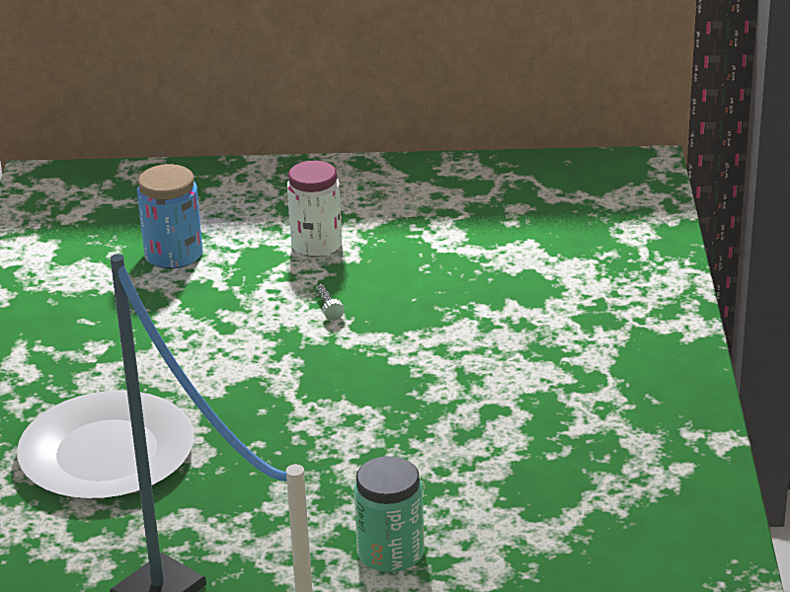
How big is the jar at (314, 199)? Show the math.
Actual size ≈ 13.7 cm
Edges: (312, 161), (317, 256)
Size in the image = √((317 − 312)² + (256 − 161)²) = 95 px
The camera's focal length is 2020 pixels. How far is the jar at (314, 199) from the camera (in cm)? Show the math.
Depth = focal length × actual size ÷ size in the image = 2020 × 13.7 ÷ 95 = 291.3 cm
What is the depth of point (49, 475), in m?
2.48
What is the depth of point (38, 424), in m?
2.56
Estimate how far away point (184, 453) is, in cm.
250.5
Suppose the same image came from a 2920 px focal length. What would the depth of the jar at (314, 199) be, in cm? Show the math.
Depth = focal length × actual size ÷ size in the image = 2920 × 13.7 ÷ 95 = 421.1 cm
